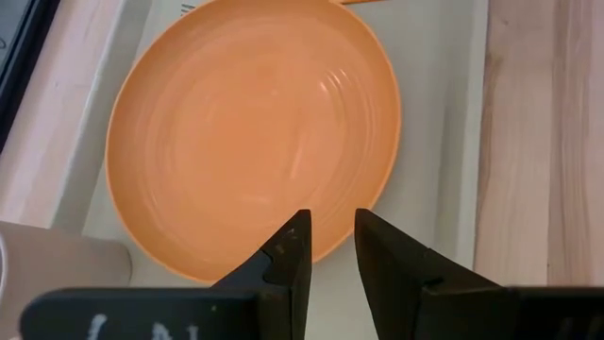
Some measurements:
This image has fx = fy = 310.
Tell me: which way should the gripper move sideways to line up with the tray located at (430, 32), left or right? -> right
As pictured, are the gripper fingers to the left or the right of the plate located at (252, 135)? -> right
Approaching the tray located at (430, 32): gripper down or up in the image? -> up
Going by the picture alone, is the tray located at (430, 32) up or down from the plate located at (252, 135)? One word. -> up
